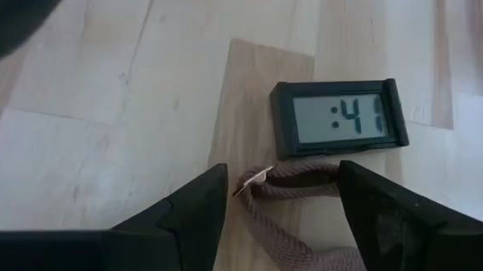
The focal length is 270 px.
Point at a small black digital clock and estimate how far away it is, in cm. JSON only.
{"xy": [340, 118], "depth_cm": 12.9}
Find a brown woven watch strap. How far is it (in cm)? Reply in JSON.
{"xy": [302, 183], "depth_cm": 12.3}
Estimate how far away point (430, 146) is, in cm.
15.0
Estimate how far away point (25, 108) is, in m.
0.115
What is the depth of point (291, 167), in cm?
12.2
